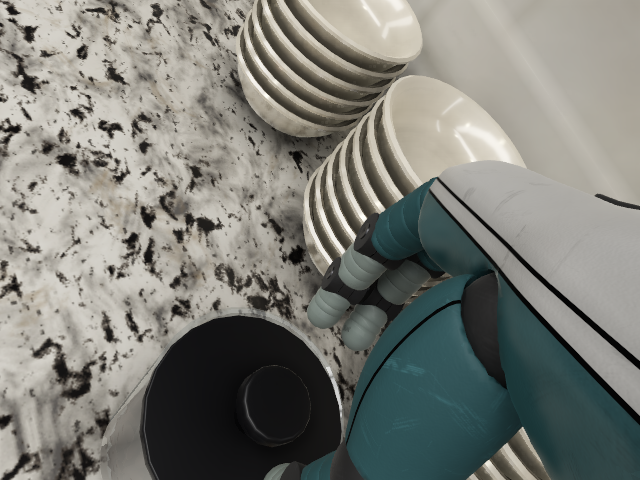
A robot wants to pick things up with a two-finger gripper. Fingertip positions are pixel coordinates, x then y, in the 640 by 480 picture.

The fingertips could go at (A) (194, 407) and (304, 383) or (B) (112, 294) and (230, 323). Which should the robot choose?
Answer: A

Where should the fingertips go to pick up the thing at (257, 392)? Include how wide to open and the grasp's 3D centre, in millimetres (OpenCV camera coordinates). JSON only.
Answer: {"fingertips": [[233, 356], [283, 473]], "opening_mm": 54, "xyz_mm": [-27, 76, 220]}

